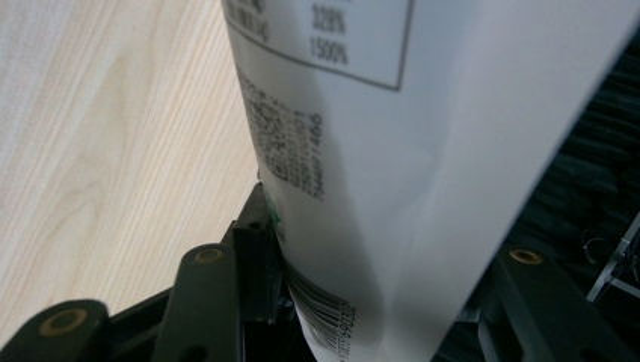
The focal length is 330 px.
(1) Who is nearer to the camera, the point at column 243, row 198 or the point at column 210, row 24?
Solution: point at column 210, row 24
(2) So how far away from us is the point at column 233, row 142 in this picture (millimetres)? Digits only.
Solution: 325
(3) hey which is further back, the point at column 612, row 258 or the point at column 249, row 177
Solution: point at column 612, row 258
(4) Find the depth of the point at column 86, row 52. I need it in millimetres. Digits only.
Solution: 154
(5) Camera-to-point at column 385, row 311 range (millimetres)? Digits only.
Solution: 77
